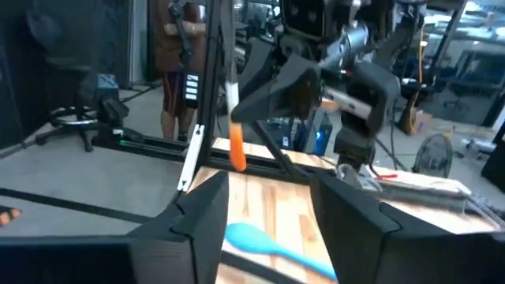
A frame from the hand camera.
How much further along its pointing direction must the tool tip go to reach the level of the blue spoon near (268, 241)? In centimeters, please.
23.7
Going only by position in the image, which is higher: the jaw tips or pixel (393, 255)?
the jaw tips
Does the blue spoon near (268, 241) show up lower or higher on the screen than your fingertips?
lower
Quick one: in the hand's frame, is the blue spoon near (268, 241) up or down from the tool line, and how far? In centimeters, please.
down 24.8
